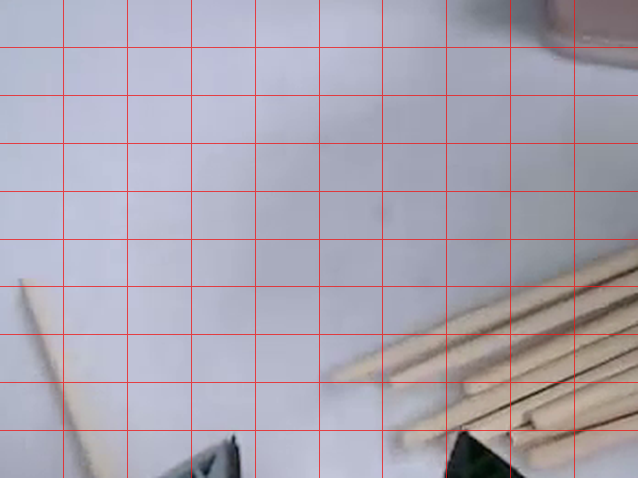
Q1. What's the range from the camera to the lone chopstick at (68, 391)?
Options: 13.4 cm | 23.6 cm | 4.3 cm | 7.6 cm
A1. 23.6 cm

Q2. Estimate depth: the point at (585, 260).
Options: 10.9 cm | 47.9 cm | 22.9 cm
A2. 22.9 cm

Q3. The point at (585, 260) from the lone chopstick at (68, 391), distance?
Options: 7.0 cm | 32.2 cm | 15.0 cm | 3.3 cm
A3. 15.0 cm

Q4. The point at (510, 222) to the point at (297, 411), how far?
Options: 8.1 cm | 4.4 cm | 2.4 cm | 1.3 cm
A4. 8.1 cm

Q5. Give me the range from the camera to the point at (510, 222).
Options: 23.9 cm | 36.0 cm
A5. 23.9 cm

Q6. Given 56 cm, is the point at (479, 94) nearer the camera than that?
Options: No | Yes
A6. Yes

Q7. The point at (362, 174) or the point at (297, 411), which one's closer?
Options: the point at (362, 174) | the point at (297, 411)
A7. the point at (297, 411)

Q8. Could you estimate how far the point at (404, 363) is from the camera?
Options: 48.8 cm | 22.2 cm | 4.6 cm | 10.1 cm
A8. 22.2 cm

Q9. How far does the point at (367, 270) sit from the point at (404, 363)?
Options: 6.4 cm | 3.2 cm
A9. 3.2 cm

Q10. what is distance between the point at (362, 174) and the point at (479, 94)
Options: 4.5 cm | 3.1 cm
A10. 4.5 cm

